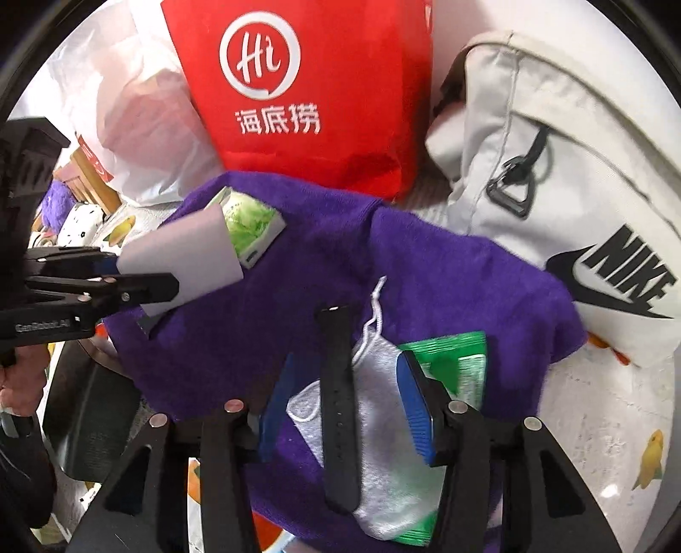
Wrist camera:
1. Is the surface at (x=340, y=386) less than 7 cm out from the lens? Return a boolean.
false
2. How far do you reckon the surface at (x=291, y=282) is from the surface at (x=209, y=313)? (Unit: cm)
I get 7.4 cm.
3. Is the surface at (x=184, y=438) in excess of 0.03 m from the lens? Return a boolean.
true
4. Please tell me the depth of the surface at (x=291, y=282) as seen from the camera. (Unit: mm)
I'd estimate 199 mm.
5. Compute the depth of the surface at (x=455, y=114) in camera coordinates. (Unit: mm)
160 mm, roughly.
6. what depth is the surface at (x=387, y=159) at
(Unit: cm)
Approximately 19.0 cm.
